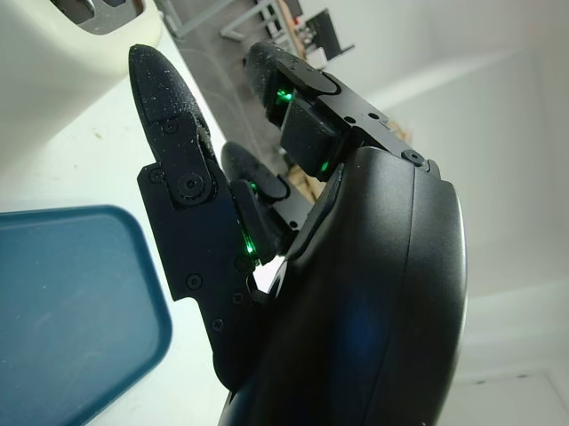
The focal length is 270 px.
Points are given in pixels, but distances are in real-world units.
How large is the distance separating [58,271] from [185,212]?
21.6 centimetres

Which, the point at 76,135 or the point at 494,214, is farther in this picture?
the point at 494,214

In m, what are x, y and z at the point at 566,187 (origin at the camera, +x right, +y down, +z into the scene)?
(2.694, -0.191, 2.380)

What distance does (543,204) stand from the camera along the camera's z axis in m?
2.542

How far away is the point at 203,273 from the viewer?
0.072m

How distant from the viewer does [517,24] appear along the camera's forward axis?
6.998 feet

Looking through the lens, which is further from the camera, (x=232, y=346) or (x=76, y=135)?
(x=76, y=135)

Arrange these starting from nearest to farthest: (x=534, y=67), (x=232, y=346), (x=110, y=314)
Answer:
(x=232, y=346) → (x=110, y=314) → (x=534, y=67)

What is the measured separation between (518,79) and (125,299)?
129.21 inches

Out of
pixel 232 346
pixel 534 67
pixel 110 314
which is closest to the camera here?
pixel 232 346

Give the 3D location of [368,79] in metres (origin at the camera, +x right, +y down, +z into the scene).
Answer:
(0.991, -1.370, 2.826)

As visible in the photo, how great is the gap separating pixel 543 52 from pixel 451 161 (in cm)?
110.4

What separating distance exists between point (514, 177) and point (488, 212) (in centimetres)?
41.8

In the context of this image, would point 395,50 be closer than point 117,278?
No

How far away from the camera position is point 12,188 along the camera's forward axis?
0.208 meters

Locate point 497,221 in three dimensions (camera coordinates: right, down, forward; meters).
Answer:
(2.329, 0.137, 2.772)

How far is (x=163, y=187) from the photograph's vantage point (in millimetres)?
75

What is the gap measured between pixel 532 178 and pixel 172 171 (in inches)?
137.45

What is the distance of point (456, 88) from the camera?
2.529 meters

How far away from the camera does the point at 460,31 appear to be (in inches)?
93.57

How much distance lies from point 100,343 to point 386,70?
3222 mm

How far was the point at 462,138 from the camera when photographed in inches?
104.13

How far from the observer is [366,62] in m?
2.795
